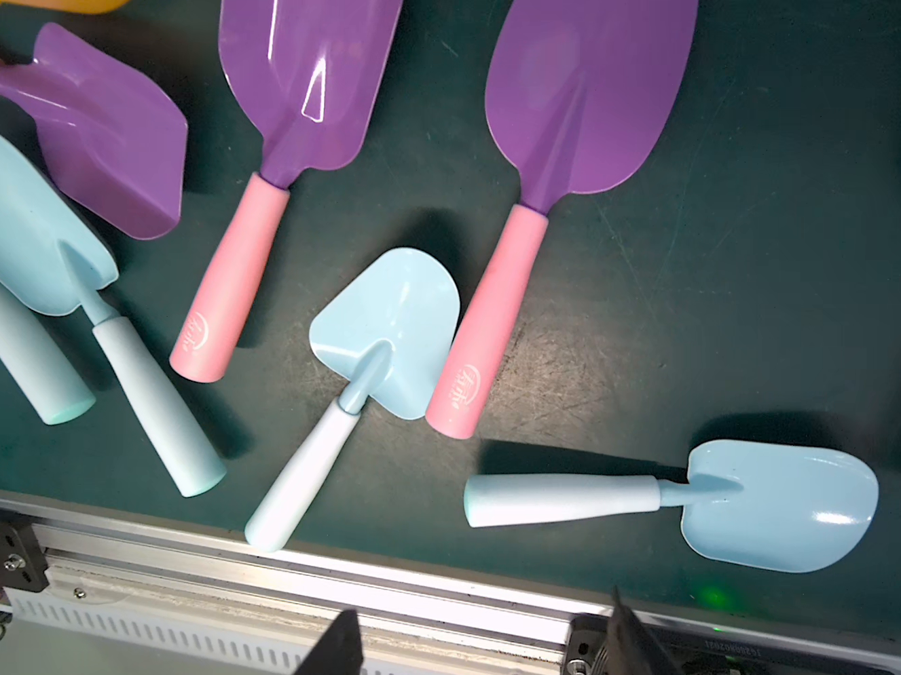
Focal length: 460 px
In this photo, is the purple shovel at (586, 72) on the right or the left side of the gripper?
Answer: Right.
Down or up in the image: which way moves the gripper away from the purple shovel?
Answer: Down.
